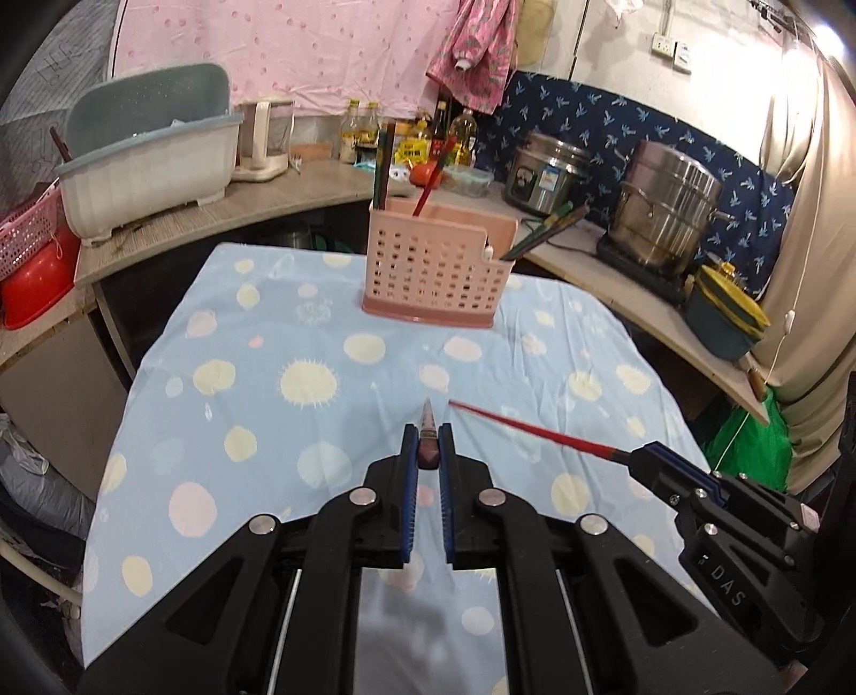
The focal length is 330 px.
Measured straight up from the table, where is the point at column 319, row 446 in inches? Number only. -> 0.0
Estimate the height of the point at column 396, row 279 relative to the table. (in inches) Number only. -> 2.2
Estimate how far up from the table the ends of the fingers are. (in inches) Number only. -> 6.0
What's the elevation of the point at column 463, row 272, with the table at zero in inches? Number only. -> 3.2
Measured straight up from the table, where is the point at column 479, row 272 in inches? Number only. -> 3.4
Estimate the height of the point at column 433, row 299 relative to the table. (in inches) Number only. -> 1.4
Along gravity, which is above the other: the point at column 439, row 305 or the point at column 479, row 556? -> point at column 479, row 556
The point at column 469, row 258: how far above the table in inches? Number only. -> 4.0
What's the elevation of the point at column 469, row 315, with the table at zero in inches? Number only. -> 0.6
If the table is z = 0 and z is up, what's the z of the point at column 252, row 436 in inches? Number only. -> 0.0
